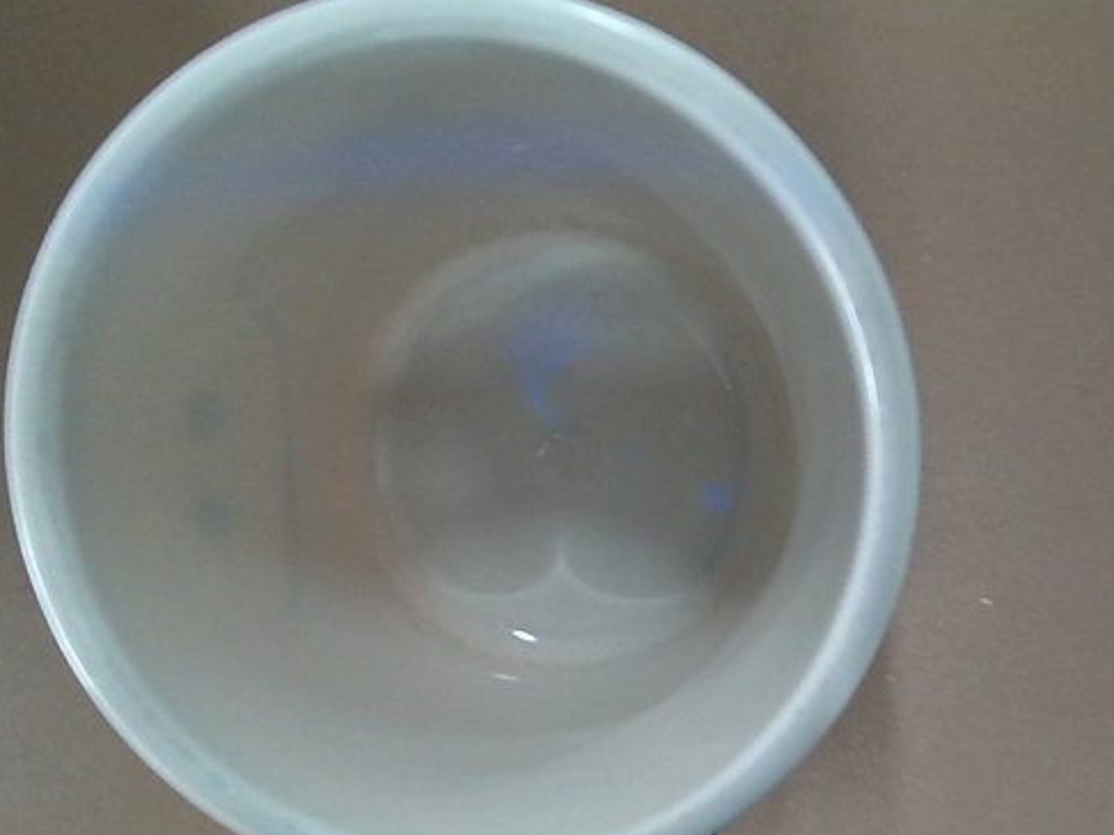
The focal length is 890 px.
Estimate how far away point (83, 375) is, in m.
0.106
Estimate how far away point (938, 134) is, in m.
0.173
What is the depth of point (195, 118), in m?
0.109
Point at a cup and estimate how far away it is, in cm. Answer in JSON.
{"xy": [464, 443], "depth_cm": 17.8}
